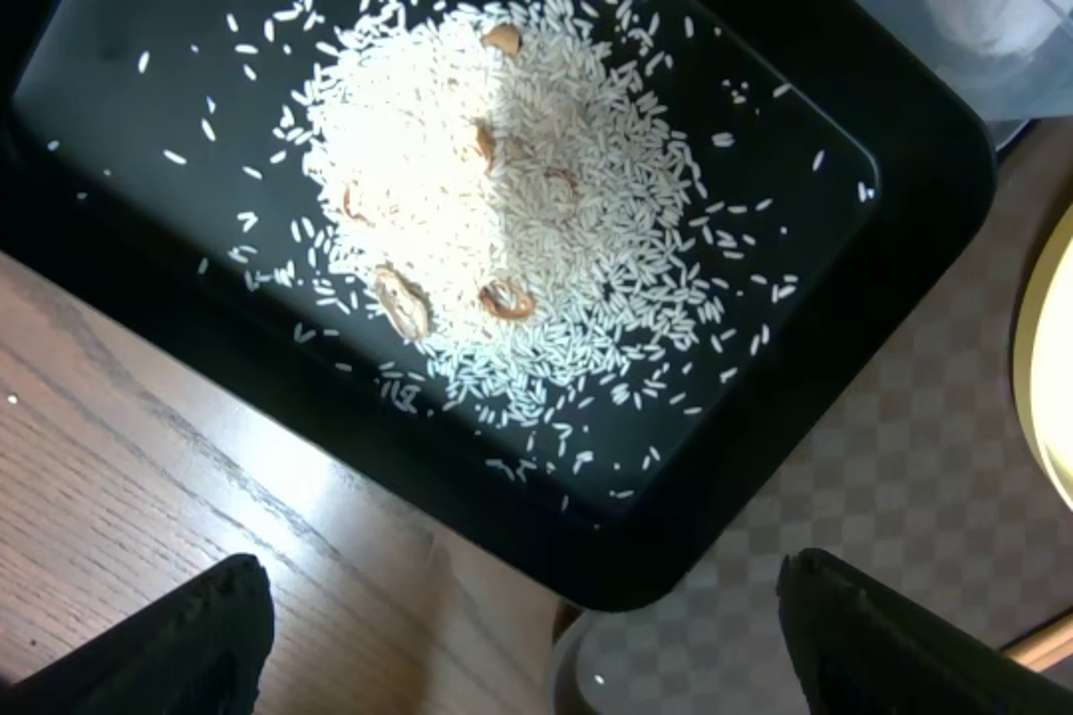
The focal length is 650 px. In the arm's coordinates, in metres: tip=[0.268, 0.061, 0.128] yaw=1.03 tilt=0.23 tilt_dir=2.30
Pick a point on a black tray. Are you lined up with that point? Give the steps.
Black tray: pixel (867, 110)
Where the gripper would land: (492, 365)
Gap right in the image: about 0.118 m
Gap up in the image: about 0.086 m
Image right, in the arm's axes = (cos(yaw), sin(yaw)) = (cos(1.03), sin(1.03)) = (0.515, 0.857)
Image up, in the arm's axes = (-sin(yaw), cos(yaw)) = (-0.857, 0.515)
Move = gap right * image right + gap up * image up = 0.118 * (0.515, 0.857) + 0.086 * (-0.857, 0.515) = (-0.013, 0.145) m
Target = tip + move = (0.268, 0.061) + (-0.013, 0.145) = (0.255, 0.206) m
Length of the move = sqrt((-0.013)^2 + 0.145^2) = 0.146 m
Lined up (within 0.02 m)? 0.146 >= 0.02, so no
